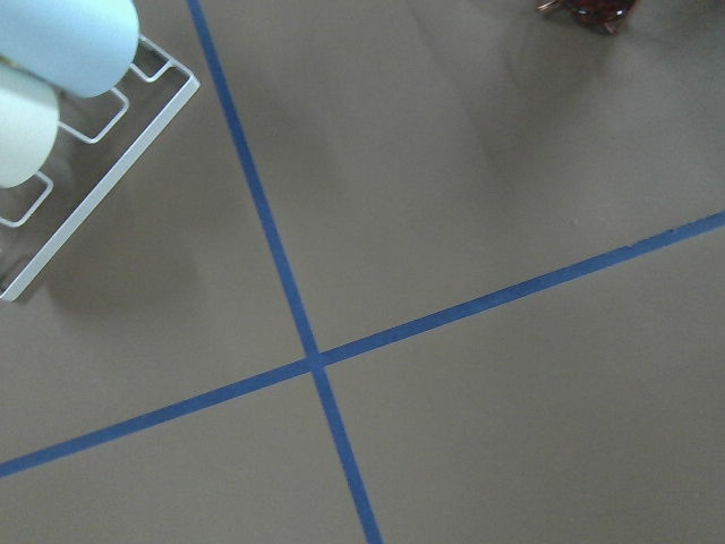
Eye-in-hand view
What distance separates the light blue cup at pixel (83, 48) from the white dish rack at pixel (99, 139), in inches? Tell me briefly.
5.5 in or so.
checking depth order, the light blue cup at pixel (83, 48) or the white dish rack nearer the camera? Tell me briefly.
The light blue cup, I think.
